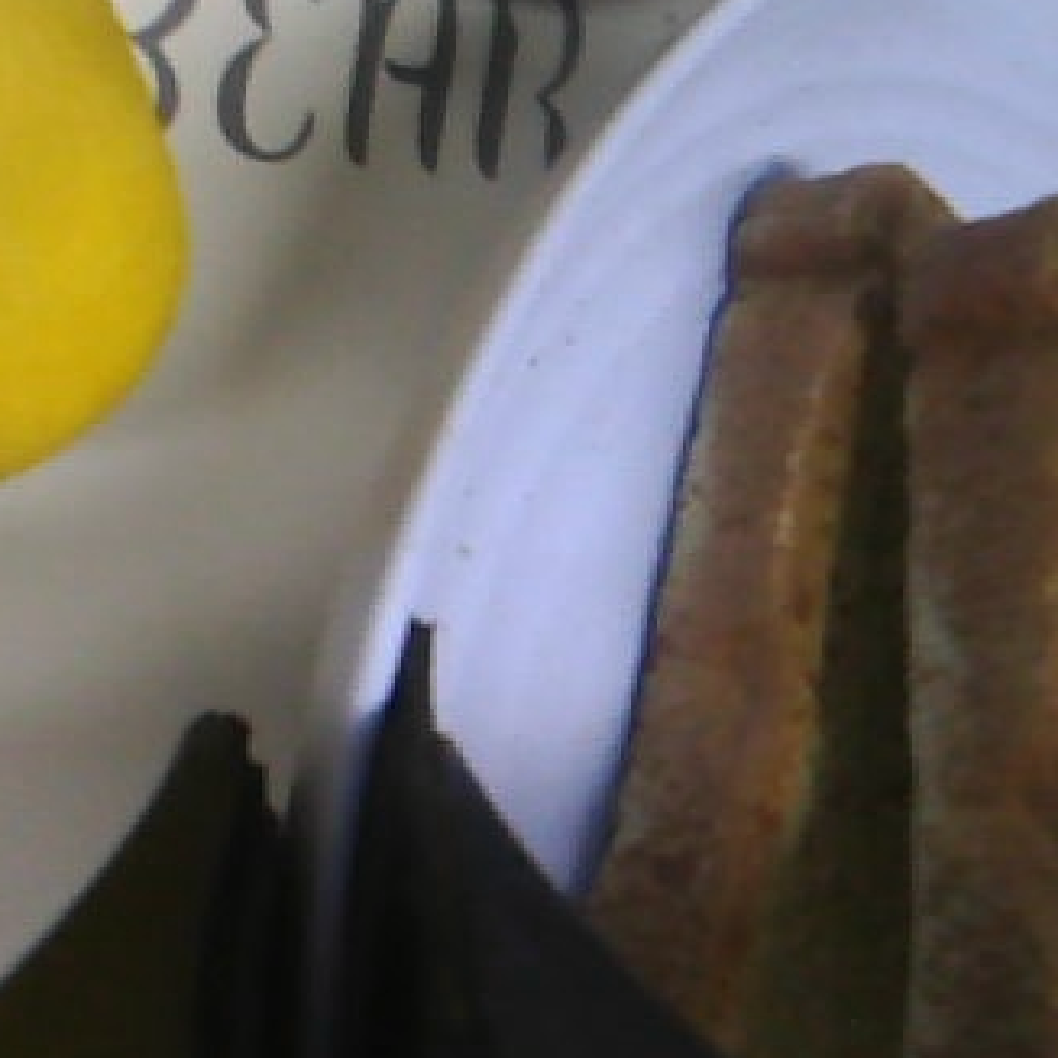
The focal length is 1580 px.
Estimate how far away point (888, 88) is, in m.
0.183
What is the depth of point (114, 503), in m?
0.186
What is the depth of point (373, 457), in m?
0.206
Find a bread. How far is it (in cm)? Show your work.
Location: (755, 875)
Endpoints: (650, 647), (902, 662)
Span in pixels = √((902 − 650)² + (662 − 647)²) = 252 px
Real span ≈ 2.6 cm
Distance = focal length × real span / span in pixels = 1580 × 2.6 / 252 = 16.3 cm
